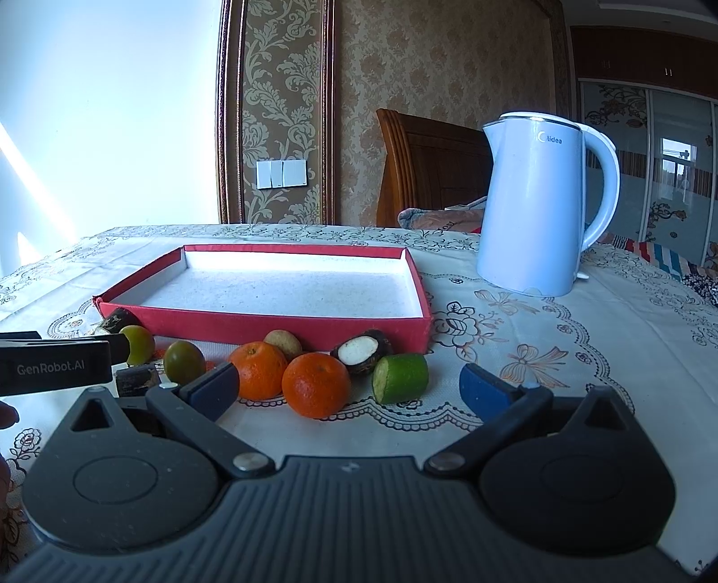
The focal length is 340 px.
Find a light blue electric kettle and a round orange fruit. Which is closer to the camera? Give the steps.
Light blue electric kettle: pixel (534, 233), depth ≈ 36.1 cm
Round orange fruit: pixel (315, 381), depth ≈ 19.0 cm
Comparison: 19.0 < 36.1
Answer: round orange fruit
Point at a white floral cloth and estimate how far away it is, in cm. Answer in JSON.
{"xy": [632, 331], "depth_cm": 27.3}
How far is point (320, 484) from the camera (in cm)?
5.0
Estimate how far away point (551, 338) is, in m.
0.27
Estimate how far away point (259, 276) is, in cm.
40.7
